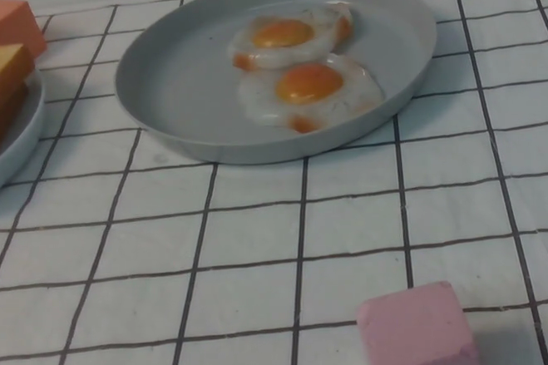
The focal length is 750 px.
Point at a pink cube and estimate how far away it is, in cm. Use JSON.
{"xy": [416, 335], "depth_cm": 25.0}
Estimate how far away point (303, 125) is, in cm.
40.6
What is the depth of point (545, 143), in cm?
37.8
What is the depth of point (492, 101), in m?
0.409
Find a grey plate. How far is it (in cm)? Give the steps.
Position in the image: (175, 75)
Endpoints: (118, 98), (435, 40)
Span in pixels = √((435 − 118)² + (98 − 40)²) = 322 px
Physical span ≈ 18.5 cm
Distance from the camera = focal length × physical span / span in pixels = 750 × 18.5 / 322 = 43.1 cm
